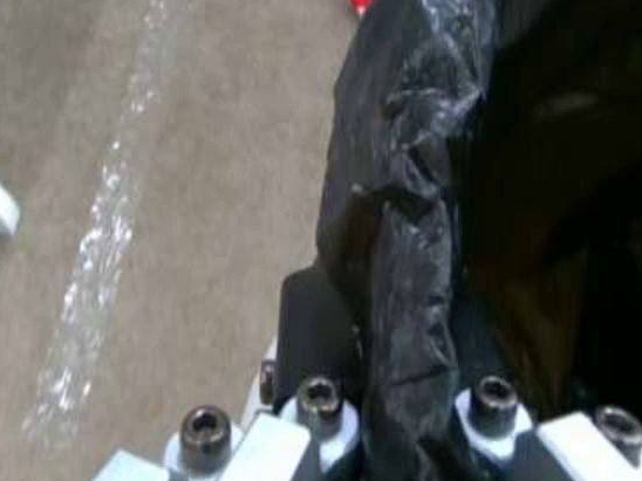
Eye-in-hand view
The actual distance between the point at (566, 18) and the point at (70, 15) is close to 76.0 cm.
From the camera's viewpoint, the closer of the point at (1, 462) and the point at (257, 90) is the point at (1, 462).
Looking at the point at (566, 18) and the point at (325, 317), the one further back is the point at (566, 18).
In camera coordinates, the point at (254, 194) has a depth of 67.7 cm.
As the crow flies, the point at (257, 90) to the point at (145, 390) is 34.4 cm.
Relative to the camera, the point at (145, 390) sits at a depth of 54.7 cm.
